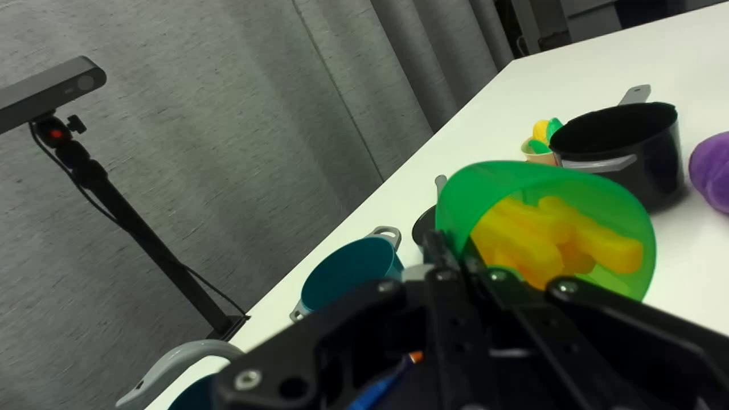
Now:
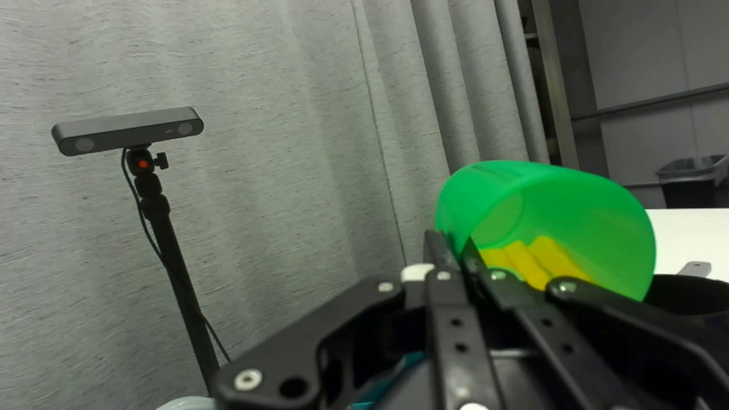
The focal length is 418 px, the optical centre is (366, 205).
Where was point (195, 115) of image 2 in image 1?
[91, 64]
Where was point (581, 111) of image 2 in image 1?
out of view
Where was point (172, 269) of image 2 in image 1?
[134, 230]
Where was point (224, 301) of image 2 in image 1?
[203, 240]
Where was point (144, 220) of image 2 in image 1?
[84, 190]
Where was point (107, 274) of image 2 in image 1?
[78, 248]
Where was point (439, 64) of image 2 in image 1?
out of view
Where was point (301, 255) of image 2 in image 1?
[265, 176]
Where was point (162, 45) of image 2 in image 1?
out of view
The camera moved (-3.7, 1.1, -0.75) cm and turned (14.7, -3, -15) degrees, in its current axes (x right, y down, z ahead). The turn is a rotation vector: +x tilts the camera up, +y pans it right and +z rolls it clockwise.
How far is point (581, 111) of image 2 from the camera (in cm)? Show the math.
Same point in image 1: out of view, so can't triangulate
Depth by eye: about 302.1 cm
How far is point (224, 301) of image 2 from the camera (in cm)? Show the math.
Same point in image 1: (203, 240)
Lens distortion: small
Corrected for the turn = (203, 240) rotated by (-14.7, 3, 15) degrees = (204, 307)
Parallax in x = 204 - 224 = -20 px
Pixels from centre = 204 - 366 = -162 px
Depth = (focal length * move right - pixels from centre * move ahead) / parallax = (418 * (-3.7) - (-162) * (-0.75)) / (-20) = (-1546.6 - 121.5) / (-20) = -1668.1 / (-20) = 83.4 cm
